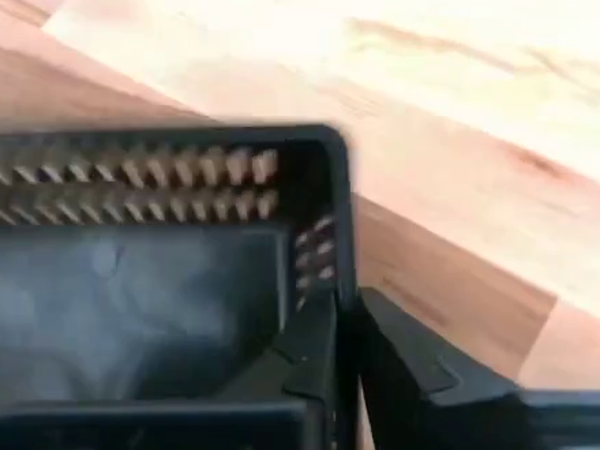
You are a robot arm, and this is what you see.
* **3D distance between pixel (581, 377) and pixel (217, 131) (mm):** 130
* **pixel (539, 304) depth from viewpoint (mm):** 139
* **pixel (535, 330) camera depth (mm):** 137
